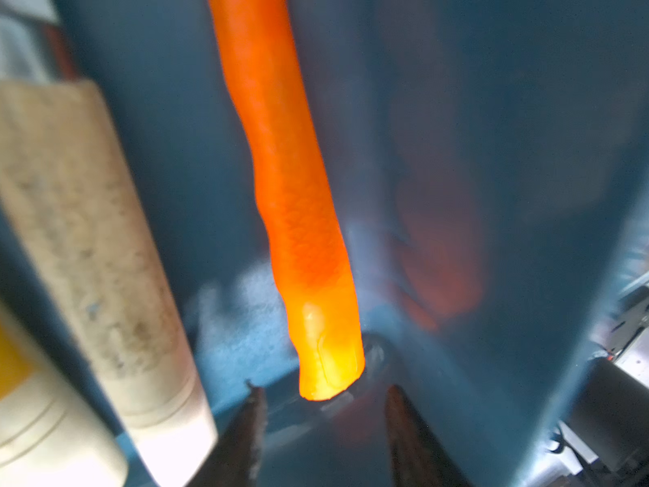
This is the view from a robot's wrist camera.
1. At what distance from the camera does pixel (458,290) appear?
0.072 m.
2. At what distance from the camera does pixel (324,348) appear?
0.105 m.
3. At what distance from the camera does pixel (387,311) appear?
0.117 m.
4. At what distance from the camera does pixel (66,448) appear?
0.079 m.
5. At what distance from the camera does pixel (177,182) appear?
0.077 m.
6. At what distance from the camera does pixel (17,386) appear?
0.067 m.
